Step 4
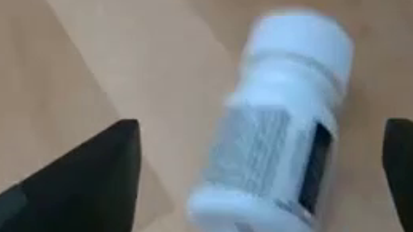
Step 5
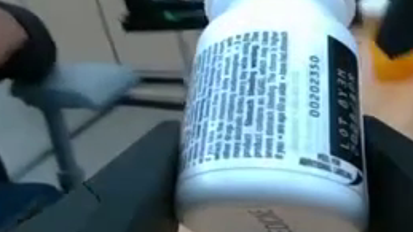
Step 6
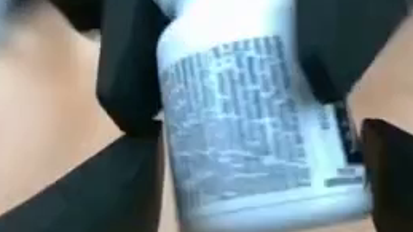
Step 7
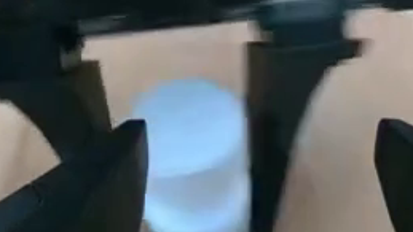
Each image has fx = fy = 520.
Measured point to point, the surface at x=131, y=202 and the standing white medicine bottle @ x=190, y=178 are 4.6 cm apart.
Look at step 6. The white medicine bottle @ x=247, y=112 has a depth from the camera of 8.4 cm.
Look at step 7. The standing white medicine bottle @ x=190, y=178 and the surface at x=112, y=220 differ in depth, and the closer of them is the surface at x=112, y=220.
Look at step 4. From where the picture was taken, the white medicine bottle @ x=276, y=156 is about 13.4 cm away.
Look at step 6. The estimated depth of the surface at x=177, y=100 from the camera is 9.1 cm.
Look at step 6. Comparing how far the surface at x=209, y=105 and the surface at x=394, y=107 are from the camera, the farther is the surface at x=394, y=107.
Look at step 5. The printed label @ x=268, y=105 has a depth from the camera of 8.9 cm.
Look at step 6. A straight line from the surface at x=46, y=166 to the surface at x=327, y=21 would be 26.7 cm long.
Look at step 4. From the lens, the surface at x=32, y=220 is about 6.6 cm away.
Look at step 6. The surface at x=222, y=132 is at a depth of 8.4 cm.
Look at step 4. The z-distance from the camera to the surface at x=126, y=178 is 9.5 cm.
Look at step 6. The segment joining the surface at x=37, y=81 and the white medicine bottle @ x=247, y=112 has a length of 34.4 cm.
